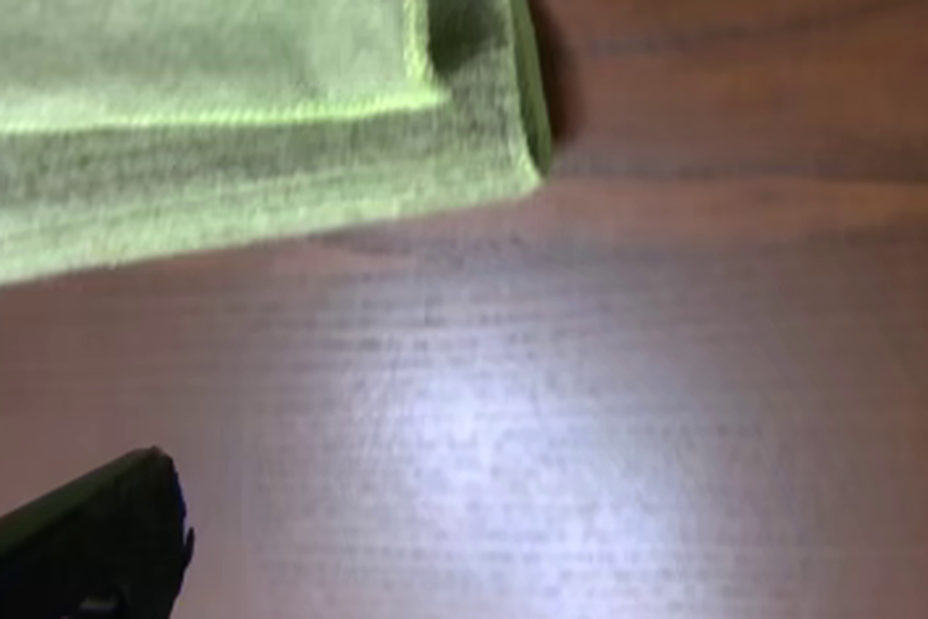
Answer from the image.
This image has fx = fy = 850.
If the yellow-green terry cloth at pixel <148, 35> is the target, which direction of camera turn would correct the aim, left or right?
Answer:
left
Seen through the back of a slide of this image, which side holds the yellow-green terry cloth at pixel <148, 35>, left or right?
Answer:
right
